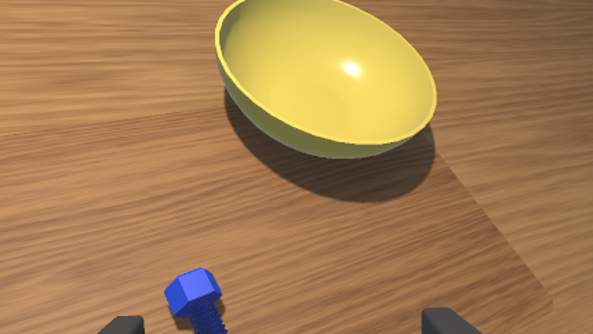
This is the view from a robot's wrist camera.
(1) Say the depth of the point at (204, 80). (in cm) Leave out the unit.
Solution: 36.1
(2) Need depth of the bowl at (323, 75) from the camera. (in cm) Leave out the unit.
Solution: 40.2
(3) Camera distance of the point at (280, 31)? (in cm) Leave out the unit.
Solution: 39.1
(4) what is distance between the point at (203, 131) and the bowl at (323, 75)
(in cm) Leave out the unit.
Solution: 13.4
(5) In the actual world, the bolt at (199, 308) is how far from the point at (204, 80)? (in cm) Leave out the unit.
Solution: 20.3
